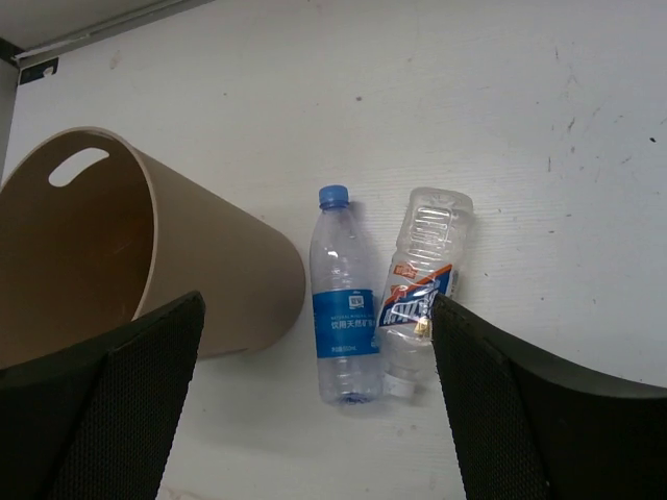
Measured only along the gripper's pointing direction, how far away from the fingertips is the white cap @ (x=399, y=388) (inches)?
2.6

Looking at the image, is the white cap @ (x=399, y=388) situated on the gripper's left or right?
right

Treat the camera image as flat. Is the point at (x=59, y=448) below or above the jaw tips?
below

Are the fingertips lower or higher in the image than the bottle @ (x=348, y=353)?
higher

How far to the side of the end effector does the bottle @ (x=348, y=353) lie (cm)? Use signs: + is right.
2.0

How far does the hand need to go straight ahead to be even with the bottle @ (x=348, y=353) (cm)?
9.2

